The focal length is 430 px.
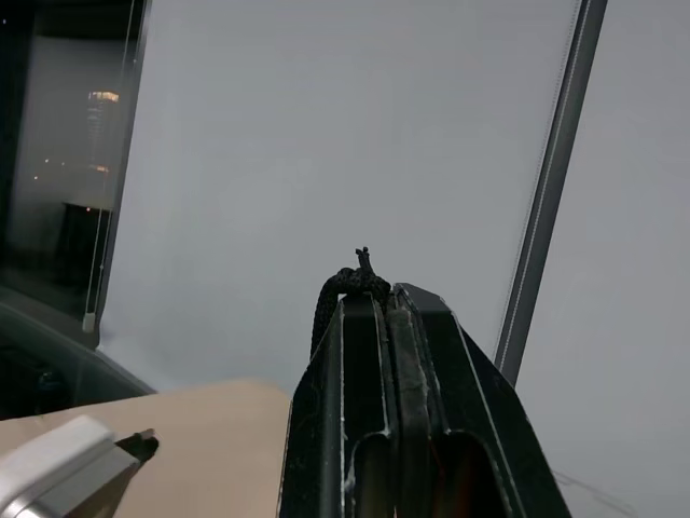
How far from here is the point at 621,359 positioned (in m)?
0.637

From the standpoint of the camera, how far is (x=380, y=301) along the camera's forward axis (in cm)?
8.8

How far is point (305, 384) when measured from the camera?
0.221ft

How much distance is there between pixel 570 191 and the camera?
0.688 m

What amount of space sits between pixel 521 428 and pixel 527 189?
0.745 meters

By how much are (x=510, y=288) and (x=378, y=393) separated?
2.436 feet

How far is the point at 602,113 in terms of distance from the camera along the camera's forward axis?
26.15 inches

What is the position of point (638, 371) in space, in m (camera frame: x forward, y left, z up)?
(0.622, -0.446, -0.164)

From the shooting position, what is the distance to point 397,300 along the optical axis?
89mm

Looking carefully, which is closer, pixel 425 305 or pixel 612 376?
pixel 425 305

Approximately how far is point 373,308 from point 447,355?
0.018m

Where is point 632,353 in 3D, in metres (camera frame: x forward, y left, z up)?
(0.629, -0.440, -0.139)

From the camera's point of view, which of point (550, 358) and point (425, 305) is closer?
point (425, 305)

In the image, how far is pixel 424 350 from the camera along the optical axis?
69mm

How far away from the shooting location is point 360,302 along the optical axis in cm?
8.2

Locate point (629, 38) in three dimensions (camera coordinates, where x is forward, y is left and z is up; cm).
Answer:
(64.6, -44.9, 34.3)

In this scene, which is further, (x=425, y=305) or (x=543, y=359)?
(x=543, y=359)

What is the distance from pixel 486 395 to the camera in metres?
0.063

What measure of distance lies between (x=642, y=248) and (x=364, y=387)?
725 millimetres

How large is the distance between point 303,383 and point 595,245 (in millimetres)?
728

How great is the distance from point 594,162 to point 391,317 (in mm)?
730
